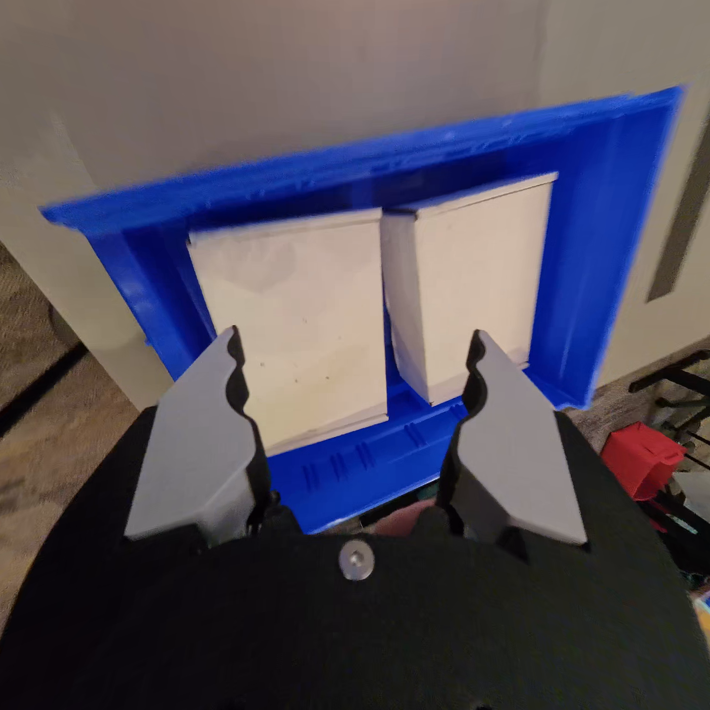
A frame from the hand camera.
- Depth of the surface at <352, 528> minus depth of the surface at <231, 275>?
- 1132 mm
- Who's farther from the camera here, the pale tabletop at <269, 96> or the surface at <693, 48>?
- the surface at <693, 48>
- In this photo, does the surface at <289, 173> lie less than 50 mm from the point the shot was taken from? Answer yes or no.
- no
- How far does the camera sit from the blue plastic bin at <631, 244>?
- 188 mm
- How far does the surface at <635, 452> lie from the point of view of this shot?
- 1884 mm
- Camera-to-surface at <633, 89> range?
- 248 mm
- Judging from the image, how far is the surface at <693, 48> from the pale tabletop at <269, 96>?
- 357 mm
